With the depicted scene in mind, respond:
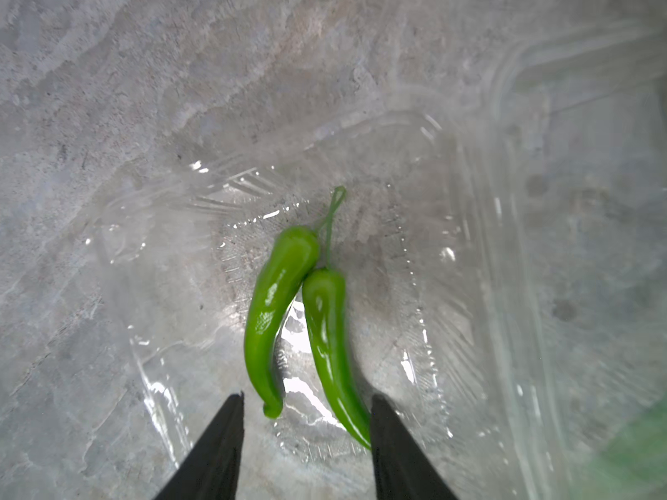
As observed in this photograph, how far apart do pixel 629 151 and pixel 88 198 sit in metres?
0.277

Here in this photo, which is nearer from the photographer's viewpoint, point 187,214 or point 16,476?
point 187,214

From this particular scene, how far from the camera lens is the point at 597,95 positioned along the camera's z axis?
0.129 m

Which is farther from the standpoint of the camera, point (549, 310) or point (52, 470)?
point (52, 470)

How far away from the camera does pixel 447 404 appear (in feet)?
0.504

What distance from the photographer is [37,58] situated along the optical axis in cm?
15.0

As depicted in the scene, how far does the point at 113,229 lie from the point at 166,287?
46mm

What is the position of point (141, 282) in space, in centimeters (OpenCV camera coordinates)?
(-11.7, 1.9, 16.2)

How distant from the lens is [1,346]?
0.181 meters

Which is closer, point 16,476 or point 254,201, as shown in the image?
point 254,201

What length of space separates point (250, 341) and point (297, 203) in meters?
0.071

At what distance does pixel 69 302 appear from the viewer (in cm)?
17.0

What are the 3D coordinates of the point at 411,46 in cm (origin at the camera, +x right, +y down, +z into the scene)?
(3.5, -8.8, 13.2)

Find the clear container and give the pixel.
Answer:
[440, 256]

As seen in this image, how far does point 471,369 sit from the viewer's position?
150 millimetres

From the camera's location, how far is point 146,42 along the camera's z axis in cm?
14.3

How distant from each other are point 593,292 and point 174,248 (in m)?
0.215

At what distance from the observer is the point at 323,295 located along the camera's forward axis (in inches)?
5.15
